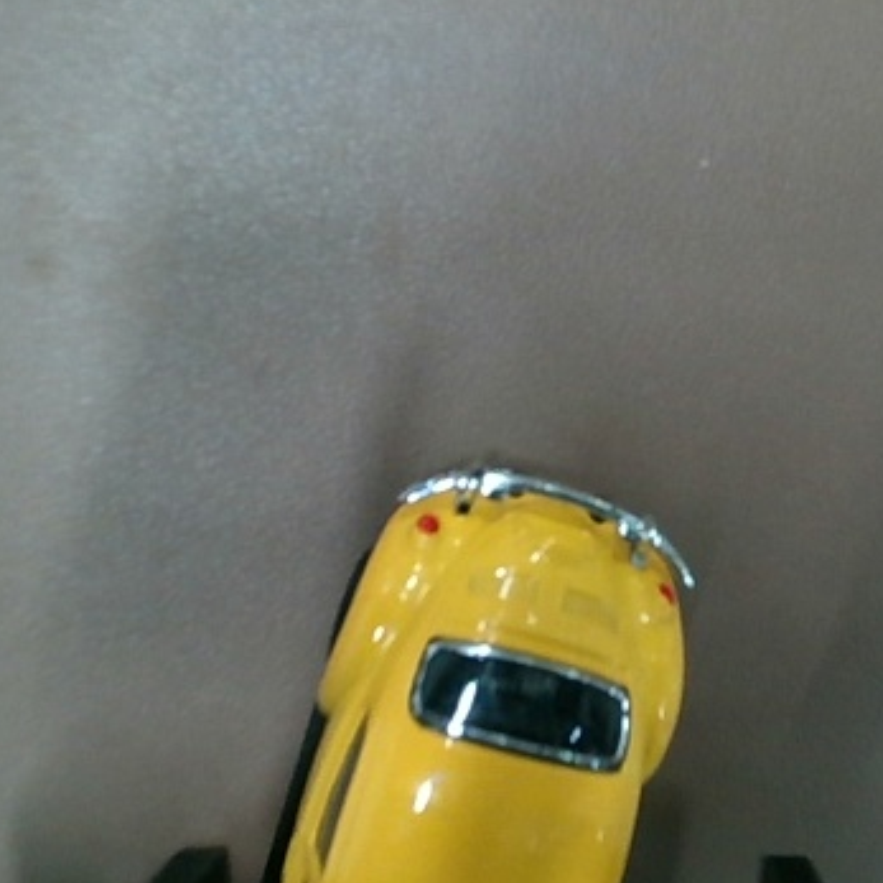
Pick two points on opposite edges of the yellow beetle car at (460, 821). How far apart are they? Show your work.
Actual span: about 4.0 cm
Edge pixels: (307, 774), (621, 871)
Span in pixels = sqrt((621 - 307)^2 + (871 - 774)^2) = 329 px
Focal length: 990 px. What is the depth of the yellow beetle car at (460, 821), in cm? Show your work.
Distance from the camera = focal length * actual span / span in pixels = 990 * 4.0 / 329 = 12.0 cm
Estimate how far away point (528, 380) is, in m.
0.139
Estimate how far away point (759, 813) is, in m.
0.156
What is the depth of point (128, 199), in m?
0.128
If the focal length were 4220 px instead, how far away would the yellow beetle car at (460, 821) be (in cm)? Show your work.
Distance from the camera = focal length * actual span / span in pixels = 4220 * 4.0 / 329 = 51.3 cm
